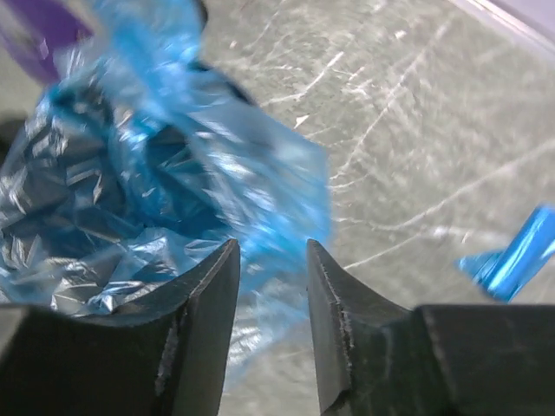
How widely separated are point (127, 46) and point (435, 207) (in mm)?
370

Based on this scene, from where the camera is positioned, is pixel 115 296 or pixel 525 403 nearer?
pixel 525 403

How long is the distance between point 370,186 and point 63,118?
0.339m

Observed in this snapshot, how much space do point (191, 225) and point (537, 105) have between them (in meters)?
0.472

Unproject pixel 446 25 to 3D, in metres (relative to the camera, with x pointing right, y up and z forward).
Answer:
(0.236, 0.262, 0.490)

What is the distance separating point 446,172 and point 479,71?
15.8 cm

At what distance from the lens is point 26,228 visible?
0.720 ft

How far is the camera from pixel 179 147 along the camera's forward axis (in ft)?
0.686

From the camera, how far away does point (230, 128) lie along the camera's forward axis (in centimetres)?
19.5

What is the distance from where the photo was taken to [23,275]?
0.205m

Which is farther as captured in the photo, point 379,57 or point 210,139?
point 379,57

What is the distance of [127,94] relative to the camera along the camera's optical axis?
0.216 m

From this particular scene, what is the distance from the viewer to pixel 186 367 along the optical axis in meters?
0.074

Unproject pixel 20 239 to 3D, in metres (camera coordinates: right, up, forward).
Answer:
(-0.168, -0.021, 0.215)

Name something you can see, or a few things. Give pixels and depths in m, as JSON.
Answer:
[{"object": "roll", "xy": [519, 256], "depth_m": 0.377}]

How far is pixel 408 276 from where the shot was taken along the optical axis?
15.94 inches

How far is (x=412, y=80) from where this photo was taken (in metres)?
0.474

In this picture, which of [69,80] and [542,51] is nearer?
[69,80]
